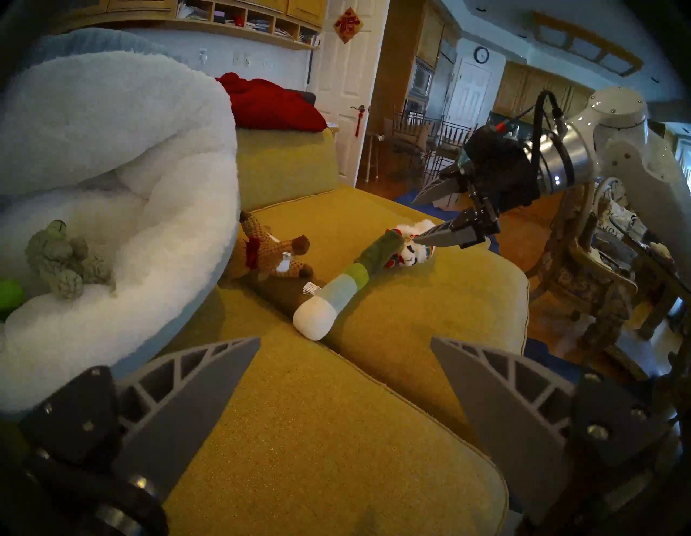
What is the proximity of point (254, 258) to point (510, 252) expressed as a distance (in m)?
2.76

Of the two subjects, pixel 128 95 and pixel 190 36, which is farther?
pixel 190 36

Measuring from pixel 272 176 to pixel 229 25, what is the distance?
5.275 ft

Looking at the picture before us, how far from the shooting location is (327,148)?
894 millimetres

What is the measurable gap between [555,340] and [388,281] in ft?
5.40

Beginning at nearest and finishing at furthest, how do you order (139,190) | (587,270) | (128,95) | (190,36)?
(128,95)
(139,190)
(587,270)
(190,36)

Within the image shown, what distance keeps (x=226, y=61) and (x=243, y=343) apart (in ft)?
8.14

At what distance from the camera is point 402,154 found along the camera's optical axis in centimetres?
368.3

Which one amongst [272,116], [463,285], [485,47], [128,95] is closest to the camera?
[128,95]

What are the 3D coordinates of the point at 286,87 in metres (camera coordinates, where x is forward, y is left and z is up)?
(2.350, 0.568, 1.747)

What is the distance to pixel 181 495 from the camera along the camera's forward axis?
0.17m

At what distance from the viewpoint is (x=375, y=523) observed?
0.19 m

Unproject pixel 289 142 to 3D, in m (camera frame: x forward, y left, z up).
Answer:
(0.765, 0.167, 0.380)

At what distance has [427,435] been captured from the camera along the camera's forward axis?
275 mm

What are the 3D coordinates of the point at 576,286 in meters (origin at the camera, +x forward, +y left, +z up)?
(1.185, -1.188, -0.090)

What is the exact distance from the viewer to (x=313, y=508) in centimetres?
19.0

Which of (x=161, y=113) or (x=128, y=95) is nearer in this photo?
(x=128, y=95)

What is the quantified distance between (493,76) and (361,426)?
5.70 meters

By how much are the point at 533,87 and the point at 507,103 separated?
54.9 cm

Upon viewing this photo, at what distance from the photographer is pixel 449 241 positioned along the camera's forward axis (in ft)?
1.06

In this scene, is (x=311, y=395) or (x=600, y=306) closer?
(x=311, y=395)

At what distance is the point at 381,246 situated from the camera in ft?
1.56

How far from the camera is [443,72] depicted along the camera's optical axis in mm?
3705
